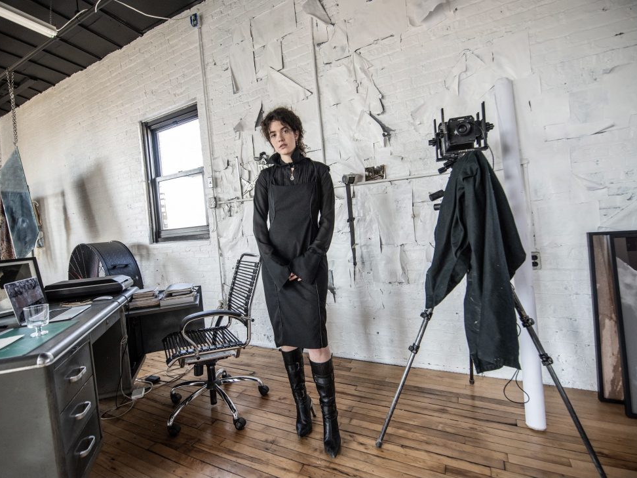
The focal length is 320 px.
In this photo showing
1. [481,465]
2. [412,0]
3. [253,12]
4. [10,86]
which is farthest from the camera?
[10,86]

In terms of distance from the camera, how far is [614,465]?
4.60ft

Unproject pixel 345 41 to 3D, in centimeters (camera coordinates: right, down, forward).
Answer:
(21, -157, 254)

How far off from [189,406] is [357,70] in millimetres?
2741

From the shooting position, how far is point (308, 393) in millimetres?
2228

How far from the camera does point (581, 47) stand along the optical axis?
1879mm

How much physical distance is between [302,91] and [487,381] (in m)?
2.67

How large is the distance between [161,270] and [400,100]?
10.7 feet

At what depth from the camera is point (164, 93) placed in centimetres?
368

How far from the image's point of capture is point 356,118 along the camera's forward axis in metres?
2.55

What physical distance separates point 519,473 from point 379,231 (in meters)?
1.61

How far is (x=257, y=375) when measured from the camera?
256 cm

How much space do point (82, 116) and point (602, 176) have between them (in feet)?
19.3

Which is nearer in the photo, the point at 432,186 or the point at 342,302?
the point at 432,186

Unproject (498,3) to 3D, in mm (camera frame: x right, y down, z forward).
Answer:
(1150, -1503, 2049)

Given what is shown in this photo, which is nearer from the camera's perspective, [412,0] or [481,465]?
[481,465]

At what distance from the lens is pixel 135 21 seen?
11.7 feet

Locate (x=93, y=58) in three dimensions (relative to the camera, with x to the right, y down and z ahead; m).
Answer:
(-3.01, -2.41, 4.24)

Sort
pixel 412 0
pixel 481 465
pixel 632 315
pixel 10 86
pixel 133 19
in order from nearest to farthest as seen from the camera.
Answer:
pixel 481 465, pixel 632 315, pixel 412 0, pixel 133 19, pixel 10 86

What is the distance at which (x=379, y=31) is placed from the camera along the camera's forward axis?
2.40 m

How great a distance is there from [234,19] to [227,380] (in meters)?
3.23

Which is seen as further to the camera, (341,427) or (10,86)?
(10,86)

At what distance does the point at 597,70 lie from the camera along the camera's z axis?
6.09 ft
